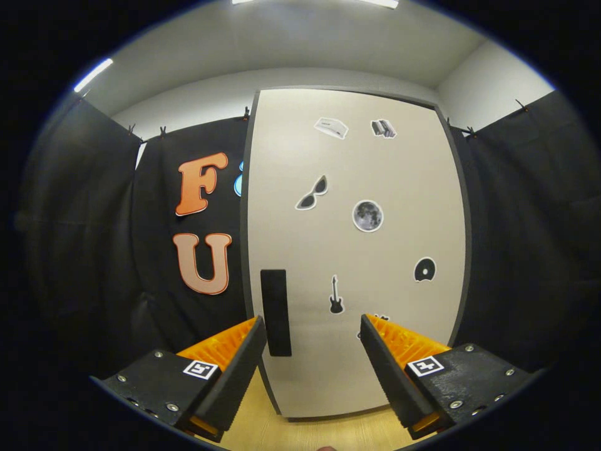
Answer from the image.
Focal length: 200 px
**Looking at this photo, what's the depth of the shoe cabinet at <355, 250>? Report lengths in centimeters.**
Close to 27.6 cm.

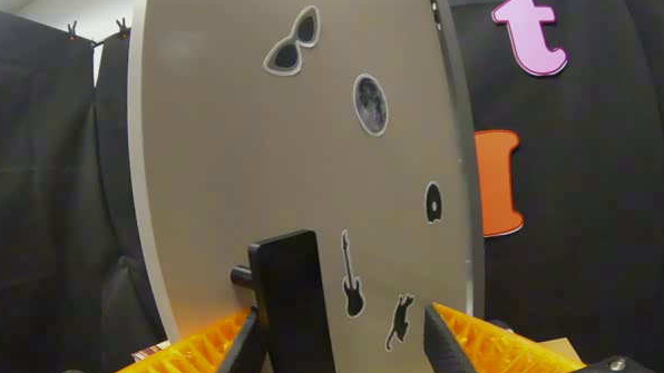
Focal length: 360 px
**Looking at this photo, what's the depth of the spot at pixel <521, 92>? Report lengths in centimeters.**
Close to 83.7 cm.

